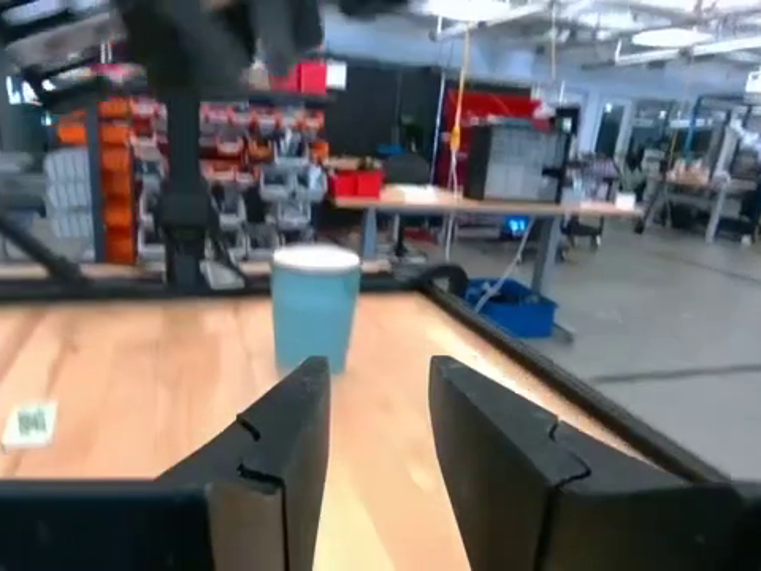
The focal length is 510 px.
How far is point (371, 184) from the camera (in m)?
2.369
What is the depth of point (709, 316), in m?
3.404
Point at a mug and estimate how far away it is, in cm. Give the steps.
Position in the image: (316, 305)
Endpoints: (273, 309), (354, 309)
Apparent size = 354 - 273 = 81 px
Physical size ~ 8.1 cm
Distance = focal length * physical size / apparent size = 510 * 8.1 / 81 = 51.0 cm
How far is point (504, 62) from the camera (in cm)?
491.3
